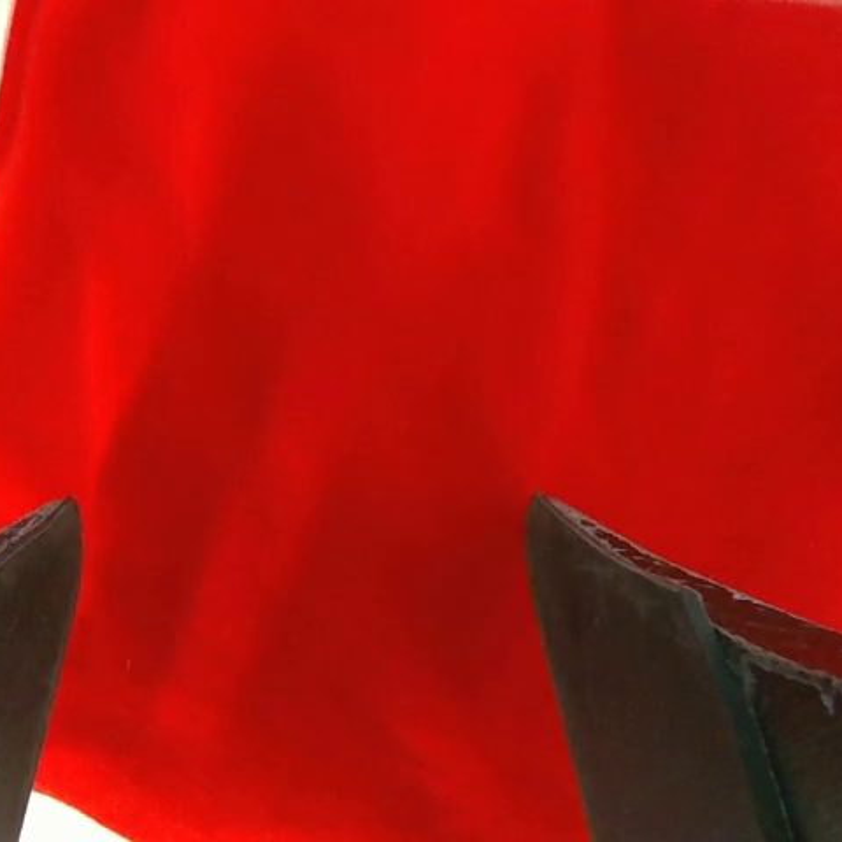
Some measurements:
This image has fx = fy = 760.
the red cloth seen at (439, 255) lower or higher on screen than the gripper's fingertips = higher
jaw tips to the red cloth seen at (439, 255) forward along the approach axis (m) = 0.052
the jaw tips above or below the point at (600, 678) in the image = above
